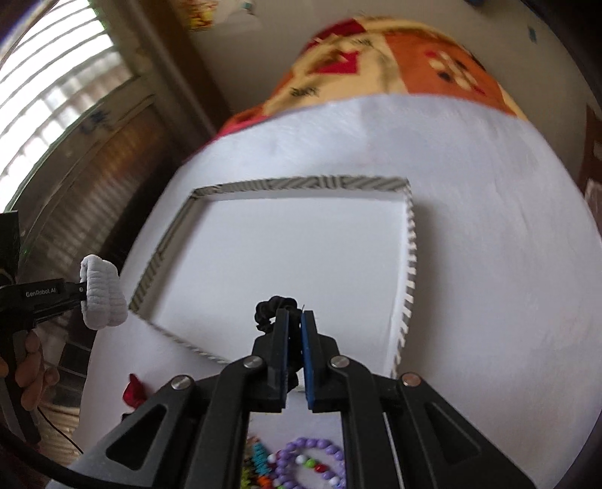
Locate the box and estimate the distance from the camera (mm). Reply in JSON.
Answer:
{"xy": [281, 248], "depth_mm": 271}

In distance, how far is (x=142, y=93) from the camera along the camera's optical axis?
406 mm

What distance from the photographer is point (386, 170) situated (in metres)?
0.267

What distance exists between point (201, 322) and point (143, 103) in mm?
593

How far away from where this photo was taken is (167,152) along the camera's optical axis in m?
0.549

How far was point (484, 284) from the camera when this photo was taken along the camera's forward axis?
168 millimetres

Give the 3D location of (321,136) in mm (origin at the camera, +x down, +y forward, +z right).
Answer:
(-181, 311, 47)

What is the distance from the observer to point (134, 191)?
47.8 cm

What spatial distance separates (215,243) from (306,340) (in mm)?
253

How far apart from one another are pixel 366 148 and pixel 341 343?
0.814 ft

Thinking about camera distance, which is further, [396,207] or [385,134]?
[385,134]

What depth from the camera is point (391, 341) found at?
17.7cm

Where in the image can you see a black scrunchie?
(268, 304)

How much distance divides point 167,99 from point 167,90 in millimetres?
36

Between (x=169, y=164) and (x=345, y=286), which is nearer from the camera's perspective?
(x=345, y=286)

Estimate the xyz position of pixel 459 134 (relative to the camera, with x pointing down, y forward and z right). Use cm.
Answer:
(-17.5, 22.8, 24.1)

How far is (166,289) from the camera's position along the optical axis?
0.985 ft

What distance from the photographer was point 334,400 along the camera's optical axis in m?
0.063

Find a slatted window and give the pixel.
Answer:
[49,76]
